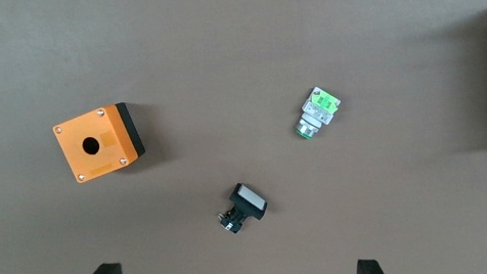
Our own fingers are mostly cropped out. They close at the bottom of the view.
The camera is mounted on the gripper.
Q1. Need to align with the orange box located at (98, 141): what's my horizontal and vertical correction? In inches, please. No need to be exact.
A1. 8 inches to the left and 0 inches up.

Q2. the depth at the orange box? In inches, please. No need to be exact.
A2. 19 inches.

